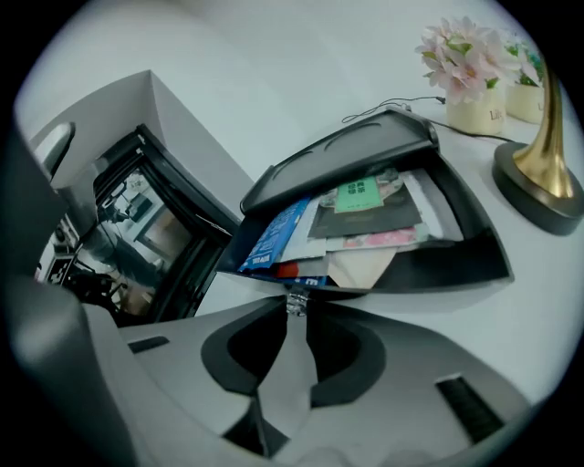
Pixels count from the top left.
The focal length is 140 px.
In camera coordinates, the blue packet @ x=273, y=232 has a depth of 14 centimeters.
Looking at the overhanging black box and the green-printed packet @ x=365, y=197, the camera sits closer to the green-printed packet.
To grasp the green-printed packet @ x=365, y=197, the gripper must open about 4 centimeters.
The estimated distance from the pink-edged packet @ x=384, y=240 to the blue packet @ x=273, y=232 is 10 centimeters.
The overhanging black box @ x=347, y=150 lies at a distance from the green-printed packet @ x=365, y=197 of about 7 centimeters.
